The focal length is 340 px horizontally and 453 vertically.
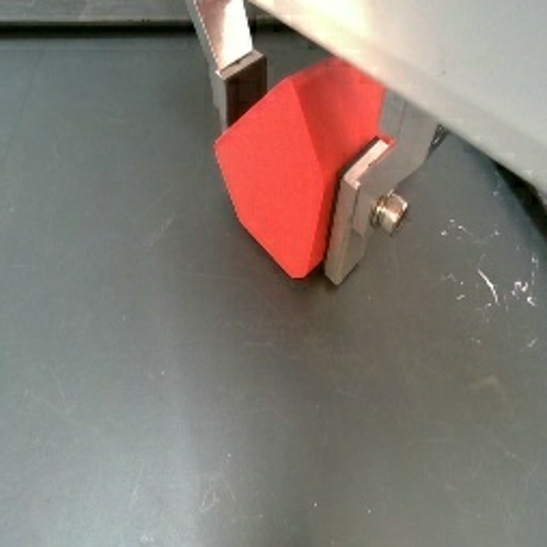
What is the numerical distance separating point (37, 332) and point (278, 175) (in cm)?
9.5

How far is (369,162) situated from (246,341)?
6.3cm

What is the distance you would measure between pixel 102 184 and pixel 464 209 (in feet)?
0.570

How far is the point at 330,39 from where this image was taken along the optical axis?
0.255ft

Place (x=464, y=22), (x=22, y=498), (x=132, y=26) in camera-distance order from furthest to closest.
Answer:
(x=132, y=26) → (x=22, y=498) → (x=464, y=22)

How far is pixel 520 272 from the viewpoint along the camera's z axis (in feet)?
0.490

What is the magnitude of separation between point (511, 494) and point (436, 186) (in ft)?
0.359

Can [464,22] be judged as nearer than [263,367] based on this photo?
Yes

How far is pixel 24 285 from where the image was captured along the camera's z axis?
12.5 centimetres

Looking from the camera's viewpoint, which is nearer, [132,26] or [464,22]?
[464,22]

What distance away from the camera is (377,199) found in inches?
4.28

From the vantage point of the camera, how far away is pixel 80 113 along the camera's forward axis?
178 mm

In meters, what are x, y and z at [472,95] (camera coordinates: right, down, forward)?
(0.036, -0.024, 0.062)

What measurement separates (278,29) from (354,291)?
0.172 meters

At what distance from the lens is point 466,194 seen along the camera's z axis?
0.172 m

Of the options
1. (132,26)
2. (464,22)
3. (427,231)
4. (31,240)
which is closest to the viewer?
(464,22)

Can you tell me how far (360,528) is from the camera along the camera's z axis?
0.317 ft

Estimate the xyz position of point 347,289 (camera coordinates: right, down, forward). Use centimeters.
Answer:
(3.0, 0.5, 13.7)

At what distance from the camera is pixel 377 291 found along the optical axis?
138 millimetres

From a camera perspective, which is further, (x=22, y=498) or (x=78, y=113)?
(x=78, y=113)

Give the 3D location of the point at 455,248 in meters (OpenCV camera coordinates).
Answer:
(0.082, -0.008, 0.153)

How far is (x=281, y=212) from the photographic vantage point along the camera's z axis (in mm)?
126

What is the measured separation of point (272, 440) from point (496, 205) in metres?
0.144
